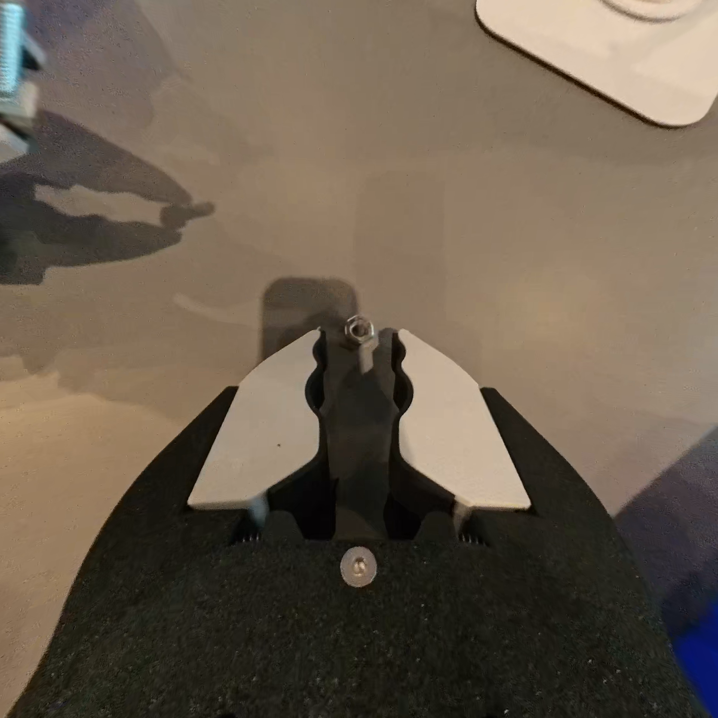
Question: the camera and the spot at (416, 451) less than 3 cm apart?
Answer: Nope

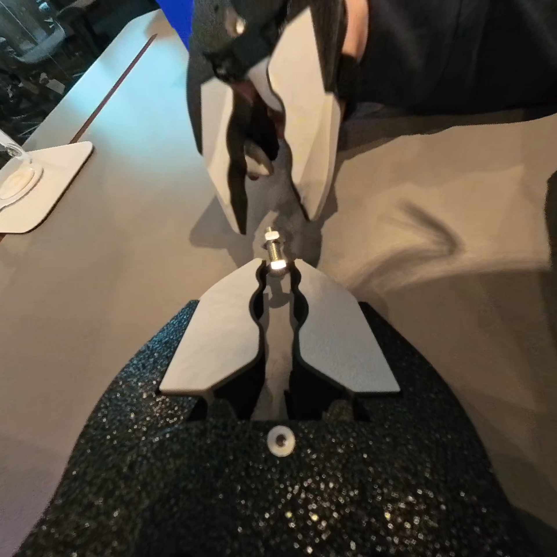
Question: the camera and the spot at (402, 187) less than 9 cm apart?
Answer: Nope

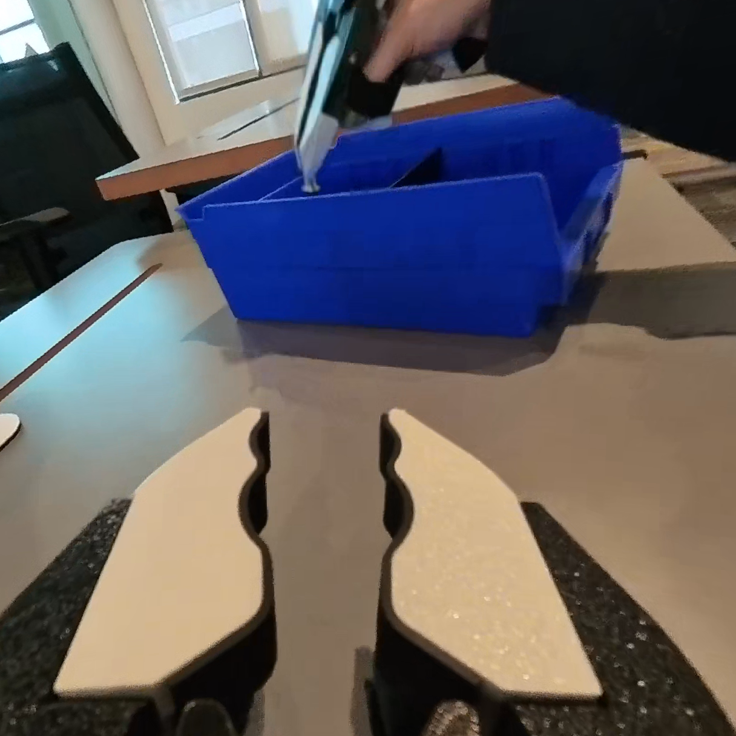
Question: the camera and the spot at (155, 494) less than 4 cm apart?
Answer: Nope

